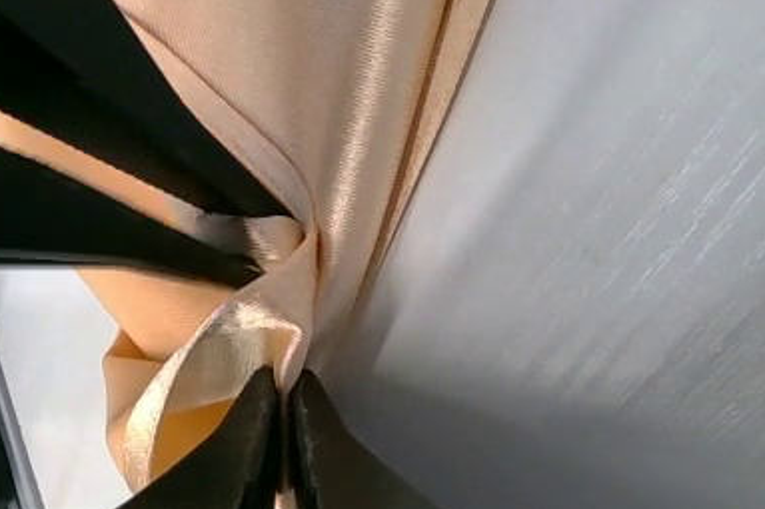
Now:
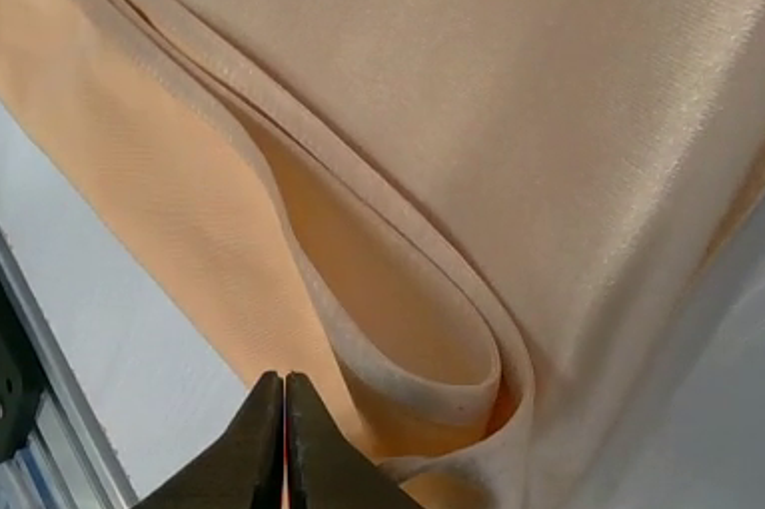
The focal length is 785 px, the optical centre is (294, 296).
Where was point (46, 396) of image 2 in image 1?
[13, 504]
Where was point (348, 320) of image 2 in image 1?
hidden
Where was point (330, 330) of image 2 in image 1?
hidden
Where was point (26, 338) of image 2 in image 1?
[2, 443]
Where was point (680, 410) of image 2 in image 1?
out of view
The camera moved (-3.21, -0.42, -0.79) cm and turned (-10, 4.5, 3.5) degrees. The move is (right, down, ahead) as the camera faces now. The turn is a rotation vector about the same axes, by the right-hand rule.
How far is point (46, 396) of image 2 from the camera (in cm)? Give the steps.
In image 1: (13, 504)
Lens distortion: small
With the camera's turn undone = (13, 504) rotated by (10, -4.5, -3.5) degrees = (-39, 385)
Disparity in x = -39 - 46 = -85 px
Pixels from centre = -39 - 294 = -333 px
Depth = (focal length * move right - pixels from centre * move ahead) / disparity = (785 * (-3.21) - (-333) * (-0.79)) / (-85) = (-2519.85 - 263.07) / (-85) = -2782.92 / (-85) = 32.7 cm
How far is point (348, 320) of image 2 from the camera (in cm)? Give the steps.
In image 1: hidden, so can't triangulate
Estimated depth ≈ 16.1 cm
